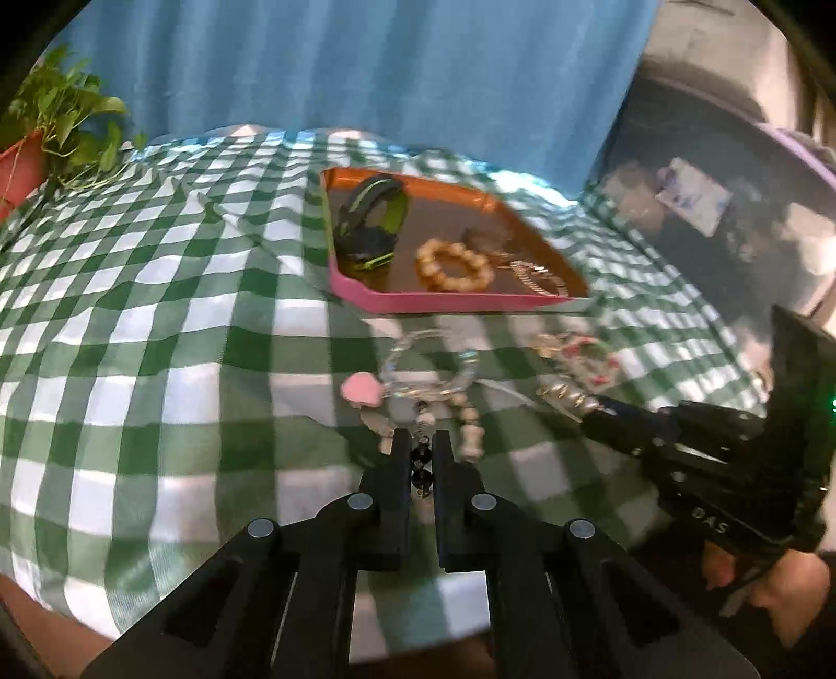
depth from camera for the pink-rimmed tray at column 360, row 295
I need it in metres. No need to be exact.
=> 0.20 m
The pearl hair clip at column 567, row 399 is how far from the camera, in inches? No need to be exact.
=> 7 in
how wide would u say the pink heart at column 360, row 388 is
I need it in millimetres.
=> 22 mm
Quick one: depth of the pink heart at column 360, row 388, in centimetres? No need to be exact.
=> 16 cm
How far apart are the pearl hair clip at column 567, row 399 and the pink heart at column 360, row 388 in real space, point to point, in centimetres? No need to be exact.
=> 12 cm
